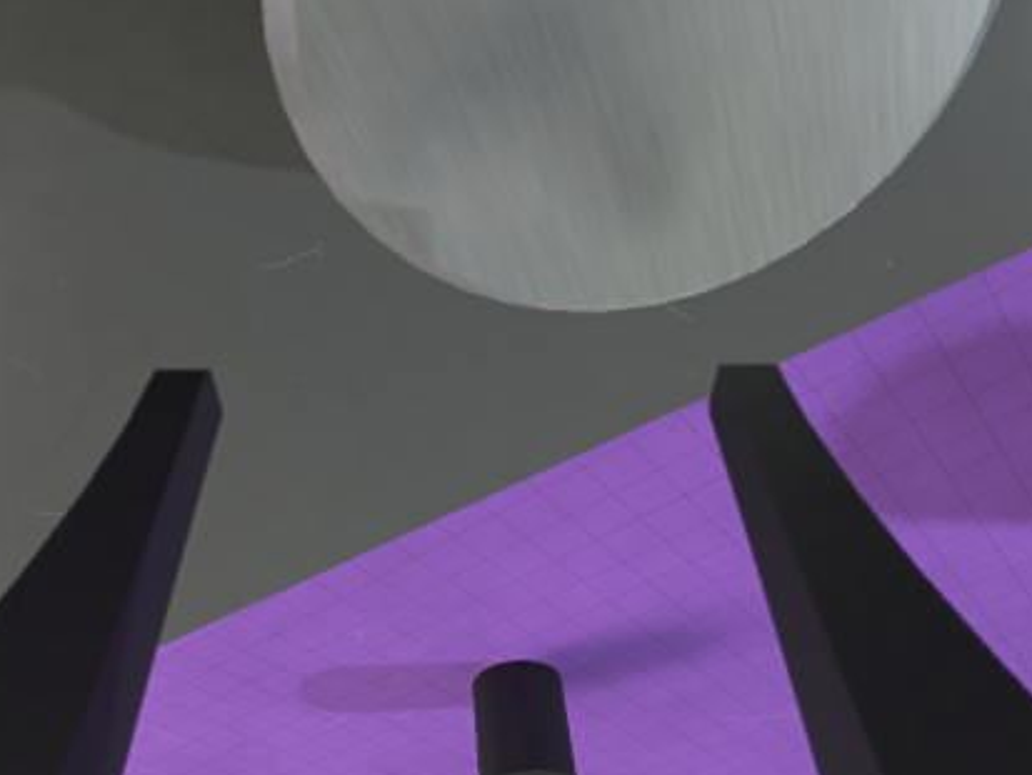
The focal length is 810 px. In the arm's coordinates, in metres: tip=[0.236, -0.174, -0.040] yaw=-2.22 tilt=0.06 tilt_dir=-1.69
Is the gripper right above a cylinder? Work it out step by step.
Cylinder: at (523, 728)
Where the gripper would land: (454, 279)
Offset right in the picture ≈ 0.019 m
Offset up in the picture ≈ -0.165 m
Picture right, in the arm's axes = (cos(yaw), sin(yaw)) = (cos(-2.22), sin(-2.22)) = (-0.605, -0.797)
Picture up, in the arm's axes = (-sin(yaw), cos(yaw)) = (0.797, -0.605)
Move = offset right · picture right + offset up · picture up = 0.019 · (-0.605, -0.797) + (-0.165) · (0.797, -0.605) = (-0.143, 0.085) m
Goal = tip + move = (0.236, -0.174) + (-0.143, 0.085) = (0.093, -0.089) m
Length of the move = √((-0.143)² + 0.085²) = 0.166 m
Lined up (within 0.02 m)? 0.166 ≥ 0.02, so no
